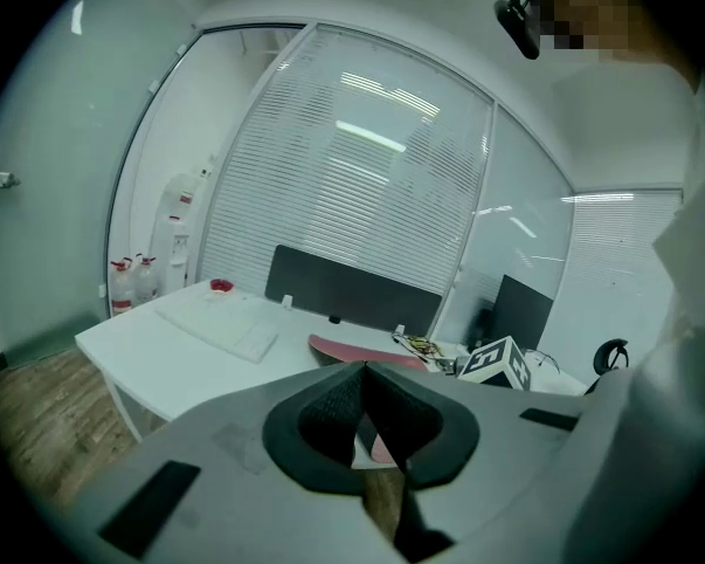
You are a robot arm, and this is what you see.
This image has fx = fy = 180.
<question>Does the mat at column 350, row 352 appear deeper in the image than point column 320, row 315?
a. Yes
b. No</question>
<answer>b</answer>
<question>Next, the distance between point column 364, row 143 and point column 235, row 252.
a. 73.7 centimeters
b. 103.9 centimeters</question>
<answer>a</answer>
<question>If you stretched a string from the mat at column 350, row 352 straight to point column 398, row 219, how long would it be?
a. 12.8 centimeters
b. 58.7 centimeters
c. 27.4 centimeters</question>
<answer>b</answer>
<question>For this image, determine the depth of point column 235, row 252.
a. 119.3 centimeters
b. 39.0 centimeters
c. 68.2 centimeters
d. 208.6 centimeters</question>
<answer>c</answer>
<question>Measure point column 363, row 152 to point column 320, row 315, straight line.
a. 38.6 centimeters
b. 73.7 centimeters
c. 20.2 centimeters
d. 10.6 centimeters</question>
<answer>b</answer>
